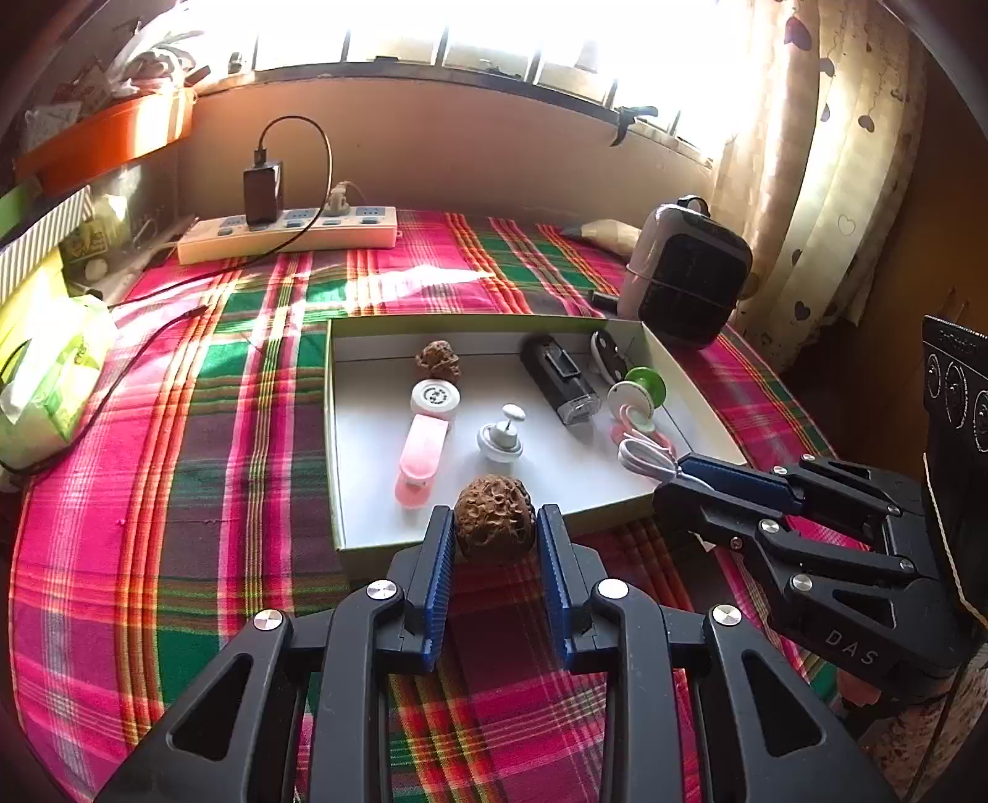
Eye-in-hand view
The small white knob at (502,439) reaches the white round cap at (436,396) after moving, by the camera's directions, 0.036 meters left, 0.023 meters up and 0.007 meters forward.
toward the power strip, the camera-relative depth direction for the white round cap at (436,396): farther
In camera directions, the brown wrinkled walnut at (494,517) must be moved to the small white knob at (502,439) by 0.005 meters right, 0.018 meters up and 0.090 meters forward.
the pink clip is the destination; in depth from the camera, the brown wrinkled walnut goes farther
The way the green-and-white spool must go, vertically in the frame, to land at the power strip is up.
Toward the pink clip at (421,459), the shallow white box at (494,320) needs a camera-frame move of 0.033 meters left, 0.084 meters down and 0.079 meters back.
